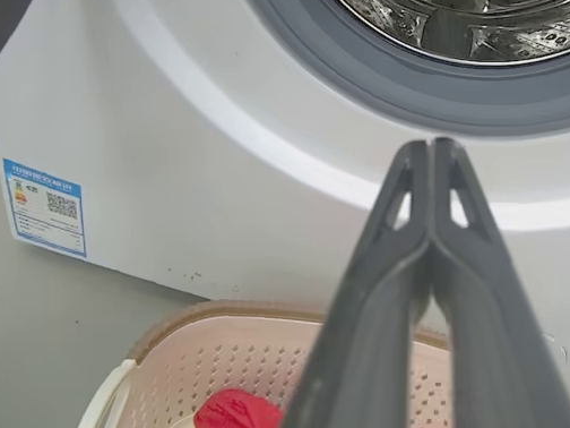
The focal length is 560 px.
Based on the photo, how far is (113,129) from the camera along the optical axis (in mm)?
462

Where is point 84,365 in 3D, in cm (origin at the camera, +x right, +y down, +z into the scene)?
(-17.1, 13.0, 58.1)

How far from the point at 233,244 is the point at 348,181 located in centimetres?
13.0

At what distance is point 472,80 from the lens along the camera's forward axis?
1.290ft

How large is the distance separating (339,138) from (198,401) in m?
0.270

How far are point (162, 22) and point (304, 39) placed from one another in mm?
99

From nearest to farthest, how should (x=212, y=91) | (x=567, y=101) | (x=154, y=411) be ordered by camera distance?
(x=567, y=101) → (x=212, y=91) → (x=154, y=411)

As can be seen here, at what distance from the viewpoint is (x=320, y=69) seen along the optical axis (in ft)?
1.259

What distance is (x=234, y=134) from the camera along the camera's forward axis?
430 millimetres

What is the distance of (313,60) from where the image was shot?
1.246 ft

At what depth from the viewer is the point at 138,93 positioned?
1.397 feet

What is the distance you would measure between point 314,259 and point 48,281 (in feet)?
0.905

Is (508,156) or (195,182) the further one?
(195,182)

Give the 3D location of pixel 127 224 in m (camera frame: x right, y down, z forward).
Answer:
(-0.133, 0.006, 0.547)

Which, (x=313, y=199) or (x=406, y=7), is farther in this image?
(x=406, y=7)

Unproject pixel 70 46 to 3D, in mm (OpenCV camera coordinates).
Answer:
(-144, -115, 414)

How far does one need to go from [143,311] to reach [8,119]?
22.2cm

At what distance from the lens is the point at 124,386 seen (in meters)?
0.426

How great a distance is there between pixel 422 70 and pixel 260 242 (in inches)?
8.18

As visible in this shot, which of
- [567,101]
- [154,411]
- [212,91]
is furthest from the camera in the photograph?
[154,411]

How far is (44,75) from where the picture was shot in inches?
17.40

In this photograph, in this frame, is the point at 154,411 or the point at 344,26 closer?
the point at 344,26

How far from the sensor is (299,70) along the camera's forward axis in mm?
394
